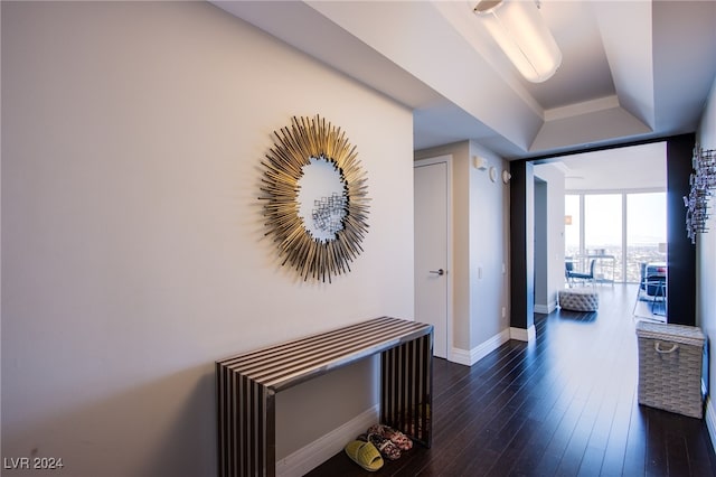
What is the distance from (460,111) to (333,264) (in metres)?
1.60

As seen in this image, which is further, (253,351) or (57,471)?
(253,351)

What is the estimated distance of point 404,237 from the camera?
2596 mm

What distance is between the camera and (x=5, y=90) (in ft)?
3.51

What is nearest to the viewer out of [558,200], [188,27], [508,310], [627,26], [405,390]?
[188,27]

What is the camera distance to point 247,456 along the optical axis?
1.40m

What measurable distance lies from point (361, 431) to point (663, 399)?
228 cm

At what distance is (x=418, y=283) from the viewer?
3.94 m

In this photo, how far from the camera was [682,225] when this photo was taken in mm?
3186

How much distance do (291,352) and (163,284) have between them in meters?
0.65

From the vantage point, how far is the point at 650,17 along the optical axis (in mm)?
1599

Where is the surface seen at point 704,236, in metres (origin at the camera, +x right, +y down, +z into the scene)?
(2.71, -0.01, 2.75)

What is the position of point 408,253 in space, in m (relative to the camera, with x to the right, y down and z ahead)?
(0.38, 0.11, 2.64)

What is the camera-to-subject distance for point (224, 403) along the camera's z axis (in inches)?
59.4

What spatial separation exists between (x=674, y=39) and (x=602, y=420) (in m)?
2.41

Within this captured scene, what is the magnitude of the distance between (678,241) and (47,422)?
4.50 m

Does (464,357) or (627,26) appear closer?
(627,26)

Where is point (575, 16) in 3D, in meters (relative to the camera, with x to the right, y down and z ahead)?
(1.36, -1.39, 2.20)

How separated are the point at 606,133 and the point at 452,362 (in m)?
2.72

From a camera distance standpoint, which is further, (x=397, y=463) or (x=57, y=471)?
(x=397, y=463)

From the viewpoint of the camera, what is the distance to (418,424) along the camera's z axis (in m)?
2.24

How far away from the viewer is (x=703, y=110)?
2660mm

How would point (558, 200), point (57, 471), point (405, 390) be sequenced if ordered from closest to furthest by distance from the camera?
point (57, 471) < point (405, 390) < point (558, 200)
